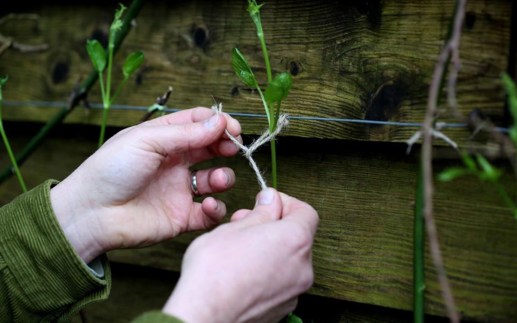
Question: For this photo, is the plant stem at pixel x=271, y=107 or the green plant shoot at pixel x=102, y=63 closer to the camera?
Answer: plant stem

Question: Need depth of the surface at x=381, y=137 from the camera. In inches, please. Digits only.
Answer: 21.9

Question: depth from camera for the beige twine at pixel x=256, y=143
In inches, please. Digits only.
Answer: 21.3

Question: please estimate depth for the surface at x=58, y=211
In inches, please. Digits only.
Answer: 21.9

